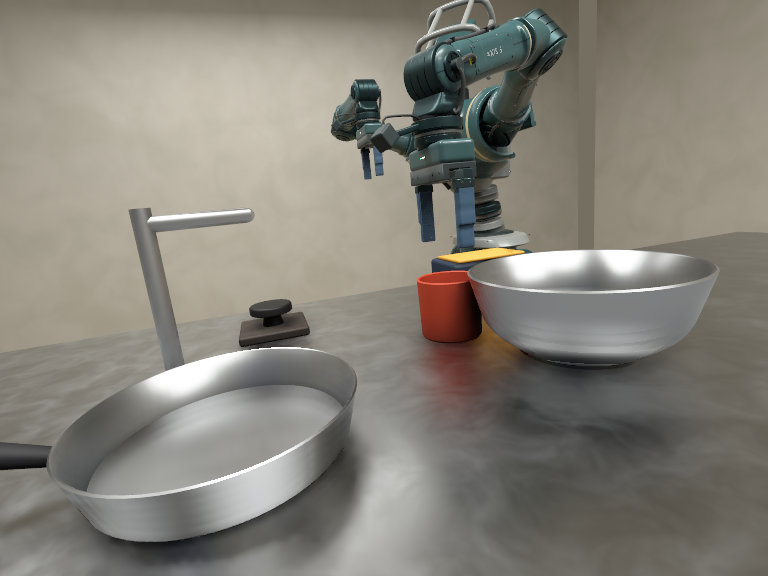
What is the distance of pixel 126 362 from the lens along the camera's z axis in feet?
1.982

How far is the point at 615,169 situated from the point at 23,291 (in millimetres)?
4922

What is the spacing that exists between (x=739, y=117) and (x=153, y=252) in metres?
3.586

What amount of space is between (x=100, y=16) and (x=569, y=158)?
4.127 m

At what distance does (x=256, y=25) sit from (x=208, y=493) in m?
3.635

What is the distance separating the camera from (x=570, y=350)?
396mm

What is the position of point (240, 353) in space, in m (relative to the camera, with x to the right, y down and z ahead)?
(-0.167, 0.076, 0.462)

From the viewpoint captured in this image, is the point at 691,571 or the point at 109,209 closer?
the point at 691,571

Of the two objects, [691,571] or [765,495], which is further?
[765,495]

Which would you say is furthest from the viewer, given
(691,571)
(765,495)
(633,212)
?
(633,212)

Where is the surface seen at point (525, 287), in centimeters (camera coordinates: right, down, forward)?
(21.1, -0.1, 59.2)

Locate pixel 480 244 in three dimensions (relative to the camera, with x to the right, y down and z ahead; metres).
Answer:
(0.290, -0.131, 1.195)

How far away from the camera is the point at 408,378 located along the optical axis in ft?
1.488

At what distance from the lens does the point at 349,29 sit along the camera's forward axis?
324.6 cm

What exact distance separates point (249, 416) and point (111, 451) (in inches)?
4.68

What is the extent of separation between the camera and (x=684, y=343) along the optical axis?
0.472 meters

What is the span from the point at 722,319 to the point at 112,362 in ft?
2.884

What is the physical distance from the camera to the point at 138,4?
281.2 centimetres

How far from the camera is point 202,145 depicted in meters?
3.082

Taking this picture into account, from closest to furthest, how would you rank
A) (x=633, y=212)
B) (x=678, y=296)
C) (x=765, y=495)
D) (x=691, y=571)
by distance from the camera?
(x=691, y=571) → (x=765, y=495) → (x=678, y=296) → (x=633, y=212)

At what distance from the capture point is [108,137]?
9.505ft

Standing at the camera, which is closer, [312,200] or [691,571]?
[691,571]

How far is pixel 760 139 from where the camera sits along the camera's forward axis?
8.376 feet
